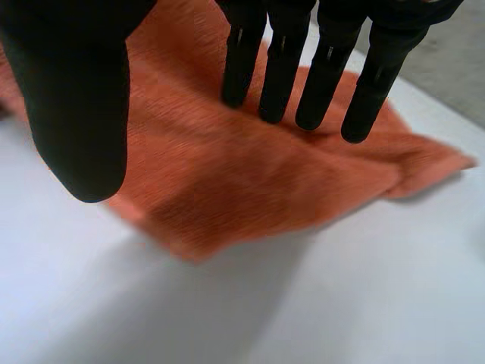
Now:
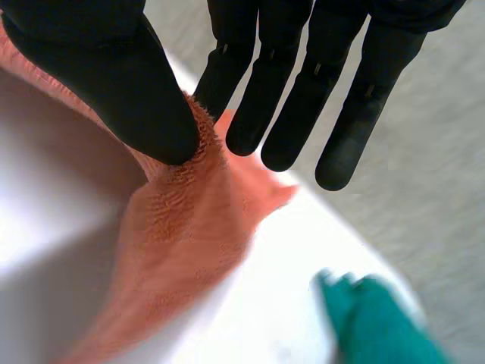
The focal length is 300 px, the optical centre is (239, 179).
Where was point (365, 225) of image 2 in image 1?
out of view
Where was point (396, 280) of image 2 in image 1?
out of view
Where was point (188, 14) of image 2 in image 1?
out of view
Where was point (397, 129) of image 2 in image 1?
out of view
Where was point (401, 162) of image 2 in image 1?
out of view
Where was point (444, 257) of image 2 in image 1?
out of view
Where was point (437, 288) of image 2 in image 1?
out of view
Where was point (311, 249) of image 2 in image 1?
out of view
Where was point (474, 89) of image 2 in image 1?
out of view
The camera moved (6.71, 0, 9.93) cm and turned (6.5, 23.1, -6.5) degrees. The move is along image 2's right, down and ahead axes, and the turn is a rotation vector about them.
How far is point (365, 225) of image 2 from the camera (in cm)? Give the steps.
Same point in image 1: out of view, so can't triangulate
Estimated depth ~ 56.1 cm
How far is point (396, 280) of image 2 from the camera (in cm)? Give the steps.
Same point in image 1: out of view, so can't triangulate
Estimated depth ~ 54.6 cm
